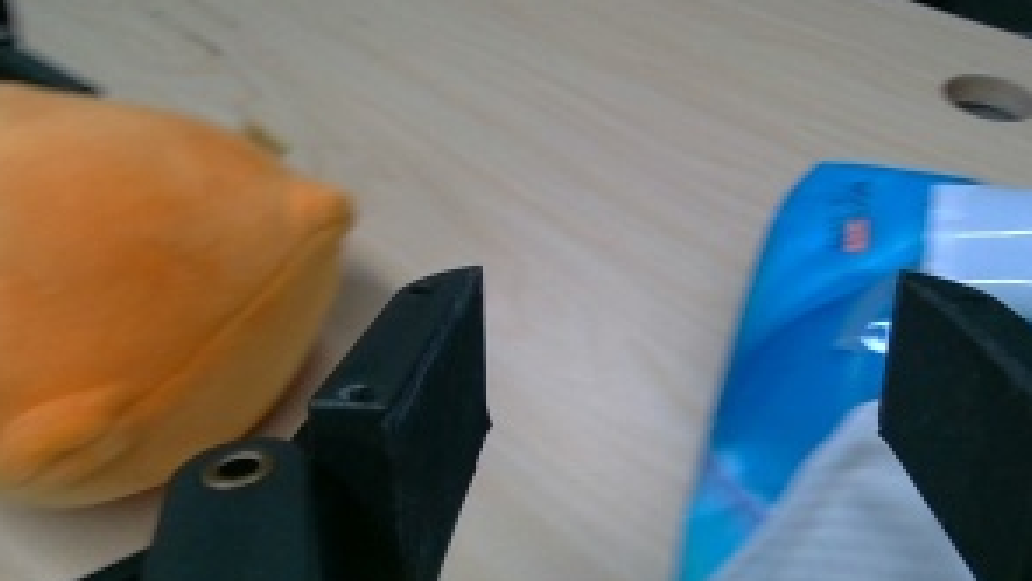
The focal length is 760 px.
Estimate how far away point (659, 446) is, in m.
0.24
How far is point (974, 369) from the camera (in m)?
0.08
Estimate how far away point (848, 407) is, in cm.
17.2
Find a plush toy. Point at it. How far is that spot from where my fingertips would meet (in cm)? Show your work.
Where the fingertips would meet: at (671, 324), depth ≈ 11.2 cm
Plush toy: at (103, 246), depth ≈ 18.6 cm
Forward = object depth − fingertip depth = 18.6 − 11.2 = 7.4 cm
Right of the fingertips ≈ -13.4 cm
Down from the fingertips ≈ -1.4 cm
Straight-line distance = √(forward² + right² + down²) = √(7.4² + (-13.4)² + (-1.4)²) = 15.4 cm
